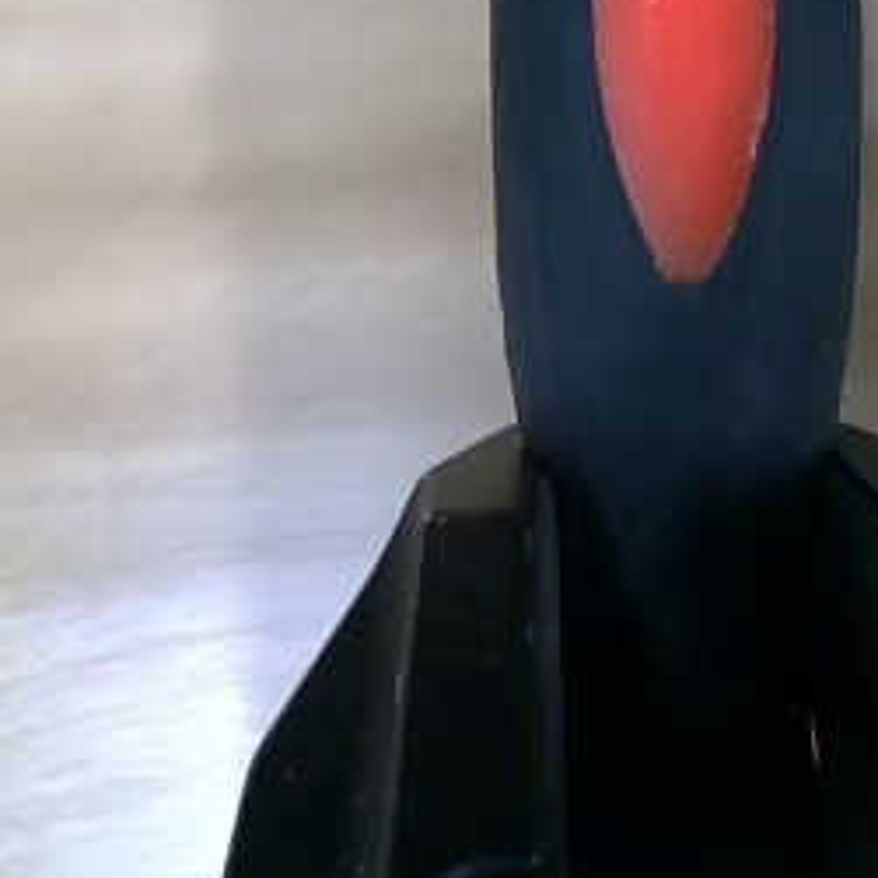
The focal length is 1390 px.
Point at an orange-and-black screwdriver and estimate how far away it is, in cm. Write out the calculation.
Pixel: (683, 82)
Endpoints: (506, 302), (852, 295)
Apparent size = √((852 − 506)² + (302 − 295)²) = 346 px
Actual size ≈ 2.2 cm
Depth = focal length × actual size / apparent size = 1390 × 2.2 / 346 = 8.8 cm
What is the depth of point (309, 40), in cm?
12.4
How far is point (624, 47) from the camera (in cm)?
8.4
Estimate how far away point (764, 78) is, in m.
0.08
